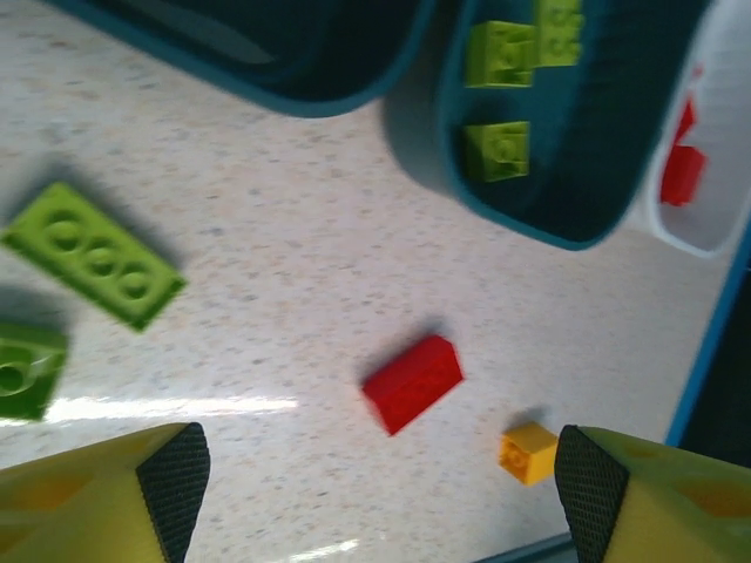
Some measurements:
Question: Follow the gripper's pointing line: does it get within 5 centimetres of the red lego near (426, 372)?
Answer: no

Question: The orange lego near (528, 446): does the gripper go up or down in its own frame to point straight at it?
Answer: down

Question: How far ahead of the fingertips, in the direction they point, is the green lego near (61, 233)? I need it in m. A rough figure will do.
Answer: 0.10

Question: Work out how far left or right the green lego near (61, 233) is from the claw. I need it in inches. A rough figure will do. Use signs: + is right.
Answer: -5

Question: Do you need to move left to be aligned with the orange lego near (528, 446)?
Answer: no

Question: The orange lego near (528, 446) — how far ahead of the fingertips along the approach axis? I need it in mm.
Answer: 200

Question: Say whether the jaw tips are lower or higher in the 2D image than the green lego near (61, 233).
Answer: lower

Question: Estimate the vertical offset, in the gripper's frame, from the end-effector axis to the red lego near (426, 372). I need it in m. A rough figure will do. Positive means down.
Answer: 0.11

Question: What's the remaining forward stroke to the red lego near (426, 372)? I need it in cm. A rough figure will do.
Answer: 16

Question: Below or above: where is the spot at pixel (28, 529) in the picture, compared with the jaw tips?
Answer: below

